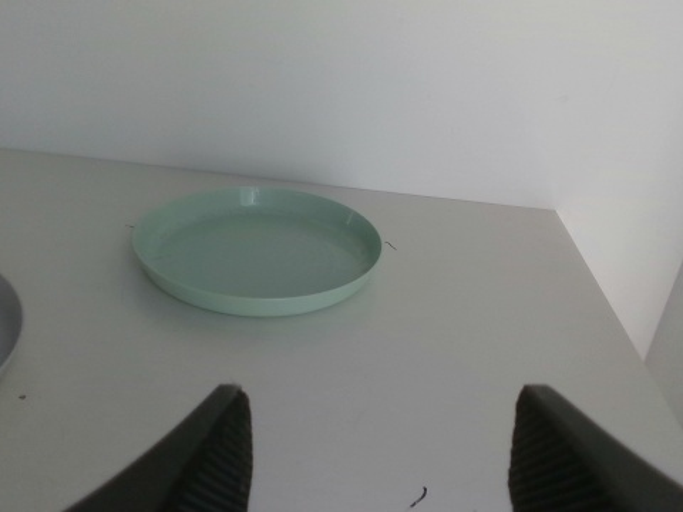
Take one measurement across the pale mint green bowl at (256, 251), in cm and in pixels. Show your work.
Physical span ≈ 17.9 cm
Edges: (132, 243), (378, 259)
Apparent span = √((378 - 132)² + (259 - 243)²) = 247 px
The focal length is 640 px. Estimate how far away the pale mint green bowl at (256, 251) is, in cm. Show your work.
Depth = focal length · physical span / apparent span = 640 · 17.9 / 247 = 46.4 cm
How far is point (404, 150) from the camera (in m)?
0.628
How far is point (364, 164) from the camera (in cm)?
63.7
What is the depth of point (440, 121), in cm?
61.3
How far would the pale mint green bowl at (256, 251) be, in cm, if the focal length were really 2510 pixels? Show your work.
Depth = focal length · physical span / apparent span = 2510 · 17.9 / 247 = 181.9 cm
